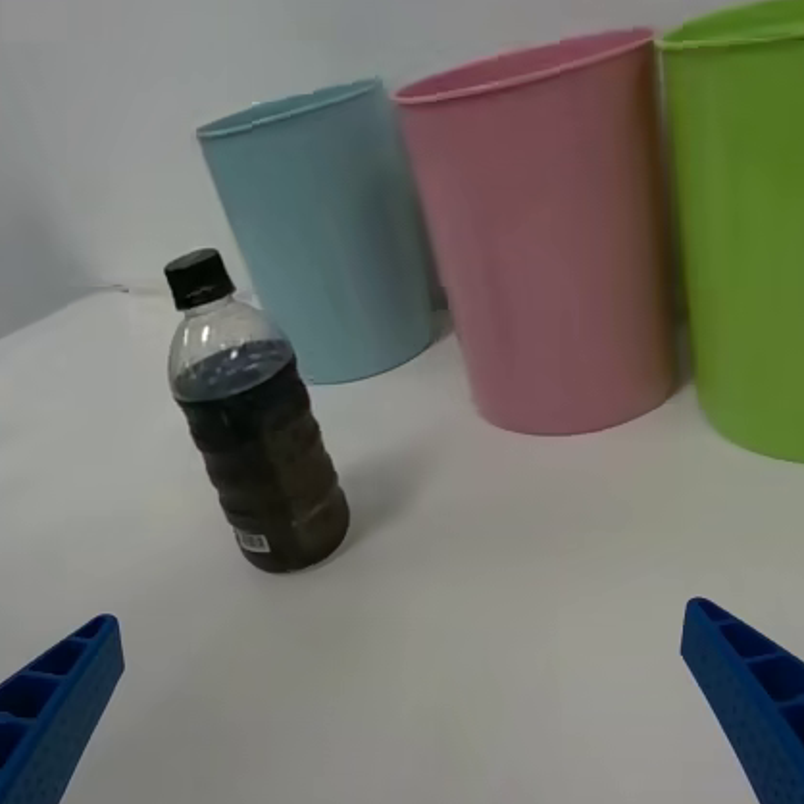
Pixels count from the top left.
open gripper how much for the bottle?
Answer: 6.6 cm
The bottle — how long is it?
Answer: 18.3 cm
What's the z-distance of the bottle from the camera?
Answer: 39.2 cm
